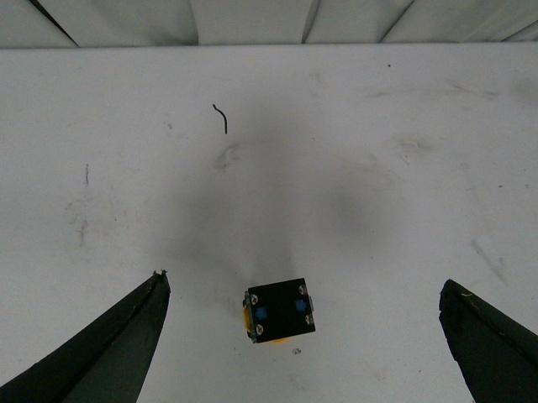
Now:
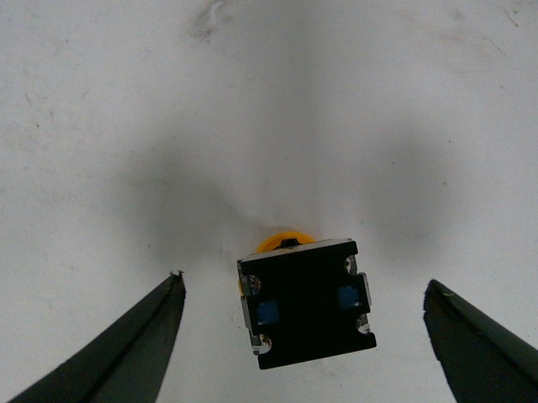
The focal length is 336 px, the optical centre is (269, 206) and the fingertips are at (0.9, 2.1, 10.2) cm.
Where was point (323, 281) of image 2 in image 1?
[288, 297]
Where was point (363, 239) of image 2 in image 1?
[321, 293]
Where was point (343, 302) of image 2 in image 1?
[298, 308]
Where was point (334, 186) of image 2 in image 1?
[301, 259]
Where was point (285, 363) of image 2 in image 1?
[269, 339]
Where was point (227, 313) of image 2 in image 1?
[231, 345]
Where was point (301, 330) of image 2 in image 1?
[277, 322]
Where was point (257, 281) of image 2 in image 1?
[255, 297]
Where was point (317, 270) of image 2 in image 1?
[285, 291]
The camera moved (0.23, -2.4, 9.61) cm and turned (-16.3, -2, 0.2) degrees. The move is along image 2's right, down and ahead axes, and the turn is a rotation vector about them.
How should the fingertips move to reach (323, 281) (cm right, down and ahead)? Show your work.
Same point in image 1: (288, 297)
Lens distortion: small
Without the rotation = (288, 297) rotated by (16.3, 2, -0.2) degrees = (299, 199)
Disparity in y = 199 − 281 = -82 px
Pixels from centre = 199 − 206 = -7 px
Depth = (focal length × move down − pixels from centre × move ahead) / disparity = (336 × (-2.4) − (-7) × 9.61) / (-82) = (-806.4 − (-67.27)) / (-82) = -739.13 / (-82) = 9.0 cm
Right of the camera = (x − centre x) × depth / focal length = (323 − 269) × 9.0 / 336 = 1.4 cm
Down from the camera = (y − centre y) × depth / focal length = (281 − 206) × 9.0 / 336 = 2.0 cm
Offset = (right, down, depth) − fingertips = (1.4, 2.0, 9.0) − (0.9, 2.1, 10.2) = (0.5, -0.1, -1.2) cm
If I closed now, would that point be between the fingertips? yes
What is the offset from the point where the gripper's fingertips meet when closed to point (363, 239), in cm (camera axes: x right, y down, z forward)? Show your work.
Same point in image 1: (321, 293)
Lens distortion: small
Without the rotation = (321, 293) rotated by (16.3, 2, -0.2) degrees = (331, 196)
Disparity in y = 196 − 239 = -43 px
Pixels from centre = 196 − 206 = -10 px
Depth = (focal length × move down − pixels from centre × move ahead) / disparity = (336 × (-2.4) − (-10) × 9.61) / (-43) = (-806.4 − (-96.1)) / (-43) = -710.3 / (-43) = 16.5 cm
Right of the camera = (x − centre x) × depth / focal length = (363 − 269) × 16.5 / 336 = 4.6 cm
Down from the camera = (y − centre y) × depth / focal length = (239 − 206) × 16.5 / 336 = 1.6 cm
Offset = (right, down, depth) − fingertips = (4.6, 1.6, 16.5) − (0.9, 2.1, 10.2) = (3.7, -0.5, 6.3) cm
If I closed now, would that point be between the fingertips? no
